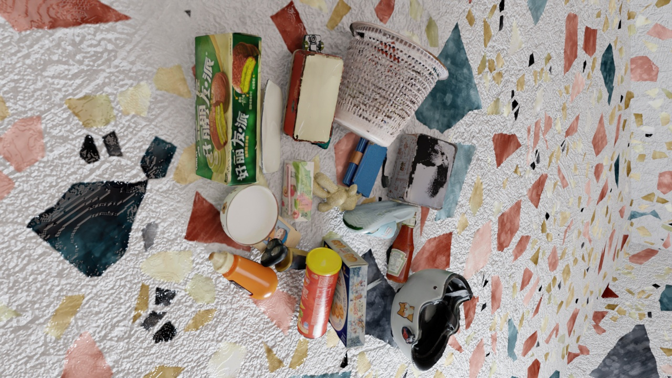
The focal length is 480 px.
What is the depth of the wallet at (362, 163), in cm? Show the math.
Opposite edges: (377, 144), (357, 193)
Physical size: about 12.2 cm
Apparent size = sqrt((377 - 357)^2 + (193 - 144)^2) = 53 px
Depth = focal length * physical size / apparent size = 480 * 12.2 / 53 = 110.5 cm
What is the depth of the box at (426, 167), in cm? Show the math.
Opposite edges: (430, 136), (413, 205)
Physical size: about 18.7 cm
Apparent size = sqrt((430 - 413)^2 + (205 - 136)^2) = 71 px
Depth = focal length * physical size / apparent size = 480 * 18.7 / 71 = 126.4 cm
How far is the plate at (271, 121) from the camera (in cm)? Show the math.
Opposite edges: (273, 82), (269, 173)
Physical size: about 16.4 cm
Apparent size = sqrt((273 - 269)^2 + (173 - 82)^2) = 91 px
Depth = focal length * physical size / apparent size = 480 * 16.4 / 91 = 86.5 cm
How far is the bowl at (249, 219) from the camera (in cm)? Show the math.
Opposite edges: (249, 184), (249, 246)
Physical size: about 11.3 cm
Apparent size = 246 - 184 = 62 px
Depth = focal length * physical size / apparent size = 480 * 11.3 / 62 = 87.5 cm
